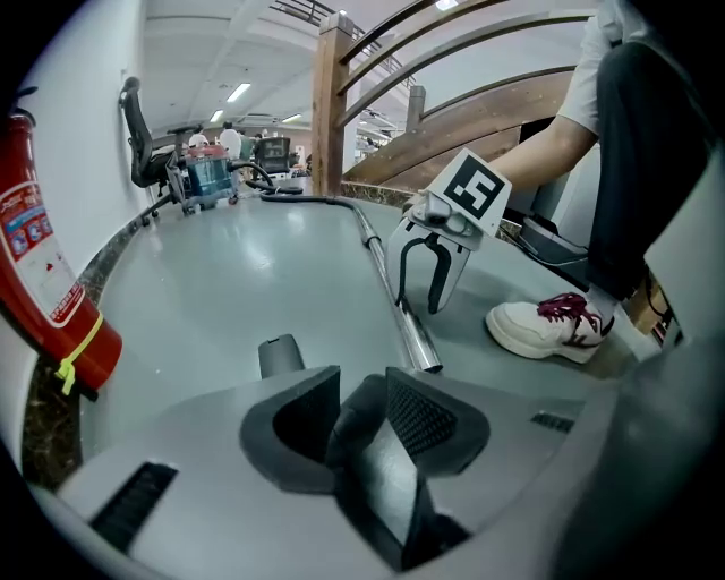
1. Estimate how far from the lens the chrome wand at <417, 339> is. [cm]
21.4 centimeters
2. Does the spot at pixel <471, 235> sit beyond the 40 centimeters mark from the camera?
No
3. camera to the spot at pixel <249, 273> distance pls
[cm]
34.3 centimeters
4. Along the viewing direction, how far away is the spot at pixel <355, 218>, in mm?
715 millimeters
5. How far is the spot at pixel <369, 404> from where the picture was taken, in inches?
5.0 inches
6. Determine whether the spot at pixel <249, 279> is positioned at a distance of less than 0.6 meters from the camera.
Yes
